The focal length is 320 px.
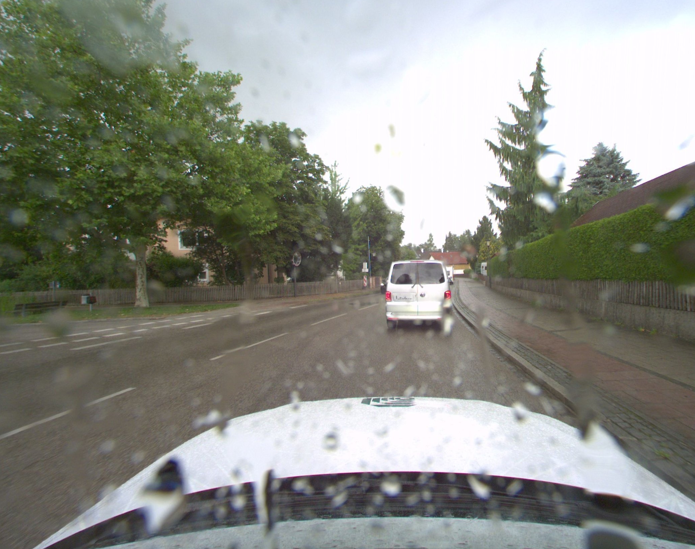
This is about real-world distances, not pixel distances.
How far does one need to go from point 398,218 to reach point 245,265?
34968mm

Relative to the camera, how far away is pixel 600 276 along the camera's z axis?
25.9 feet

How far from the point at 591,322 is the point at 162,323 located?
13429 millimetres

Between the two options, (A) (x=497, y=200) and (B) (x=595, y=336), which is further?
(A) (x=497, y=200)

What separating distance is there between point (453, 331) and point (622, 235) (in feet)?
14.9

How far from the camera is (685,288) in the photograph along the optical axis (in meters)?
5.29

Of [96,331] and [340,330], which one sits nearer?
[340,330]

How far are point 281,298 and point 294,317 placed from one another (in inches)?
405

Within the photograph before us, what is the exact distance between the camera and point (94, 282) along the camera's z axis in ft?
76.2

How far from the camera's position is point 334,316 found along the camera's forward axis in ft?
40.9

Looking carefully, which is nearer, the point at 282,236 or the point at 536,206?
the point at 536,206

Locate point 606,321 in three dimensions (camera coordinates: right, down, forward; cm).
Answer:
(652, 116, 748)

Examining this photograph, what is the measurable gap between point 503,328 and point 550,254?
4924 millimetres

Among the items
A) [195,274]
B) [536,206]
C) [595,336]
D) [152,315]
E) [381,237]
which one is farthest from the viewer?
[381,237]

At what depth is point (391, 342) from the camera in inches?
336

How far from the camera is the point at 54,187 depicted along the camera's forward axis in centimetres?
1159

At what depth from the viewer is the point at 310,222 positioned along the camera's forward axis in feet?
67.9

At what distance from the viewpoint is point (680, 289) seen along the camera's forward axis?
5.47 meters

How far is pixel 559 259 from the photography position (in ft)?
33.0

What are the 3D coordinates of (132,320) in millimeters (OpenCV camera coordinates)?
(-8350, 1795, 13867)

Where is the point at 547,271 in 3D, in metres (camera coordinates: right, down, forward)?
(7.38, -0.10, 11.20)

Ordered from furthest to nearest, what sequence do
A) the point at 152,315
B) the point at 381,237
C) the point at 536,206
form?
the point at 381,237 → the point at 536,206 → the point at 152,315

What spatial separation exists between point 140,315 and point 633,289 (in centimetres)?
1700
